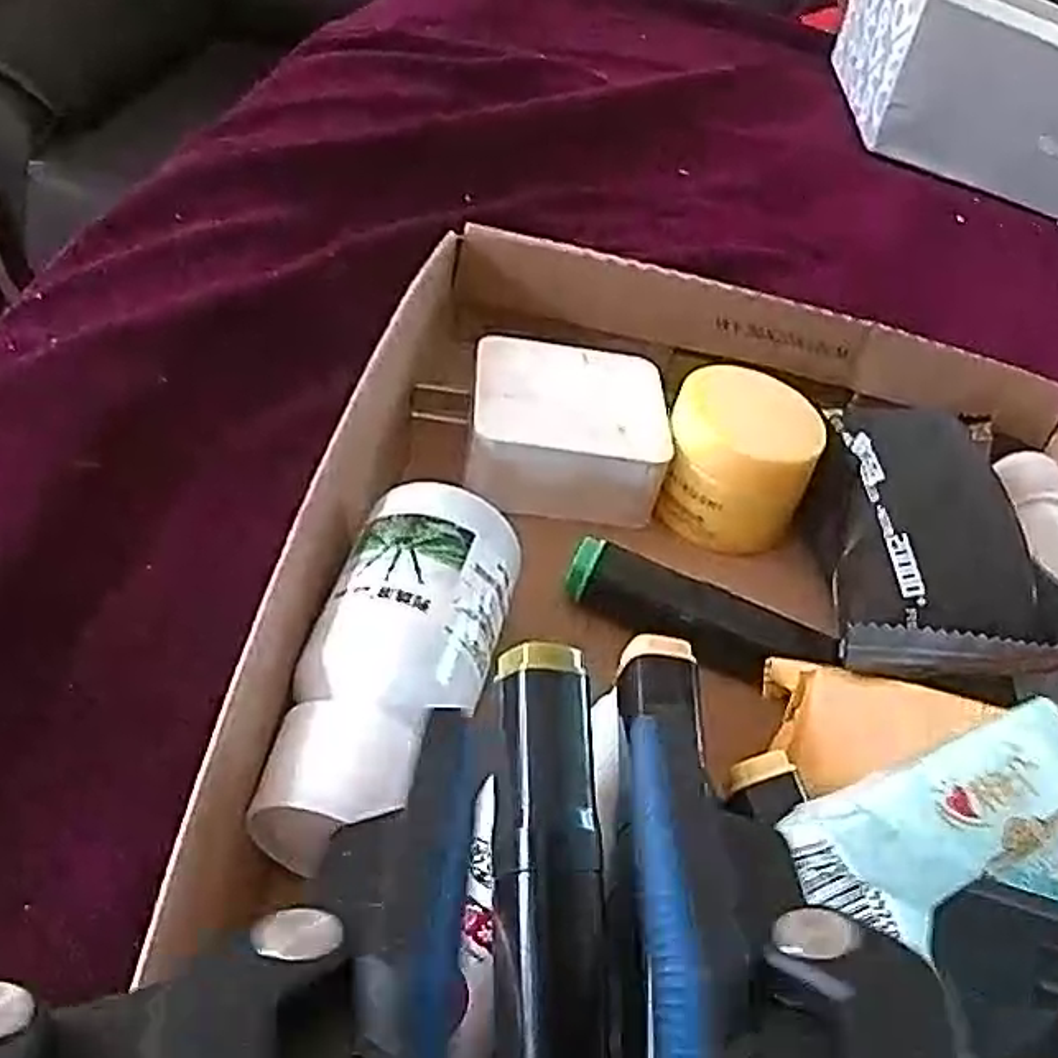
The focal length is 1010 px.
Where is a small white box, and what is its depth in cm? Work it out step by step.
Position in the image: (571, 425)
Endpoints: (473, 417), (670, 448)
Size in the image = sqrt((670 - 473)^2 + (448 - 417)^2) = 199 px
True size ≈ 4.8 cm
Depth = focal length * true size / size in the image = 1010 * 4.8 / 199 = 24.4 cm
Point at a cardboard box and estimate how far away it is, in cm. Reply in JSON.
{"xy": [965, 76], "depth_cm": 46.0}
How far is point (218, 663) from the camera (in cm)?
19.9
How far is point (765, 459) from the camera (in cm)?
23.9
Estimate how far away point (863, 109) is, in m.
0.516
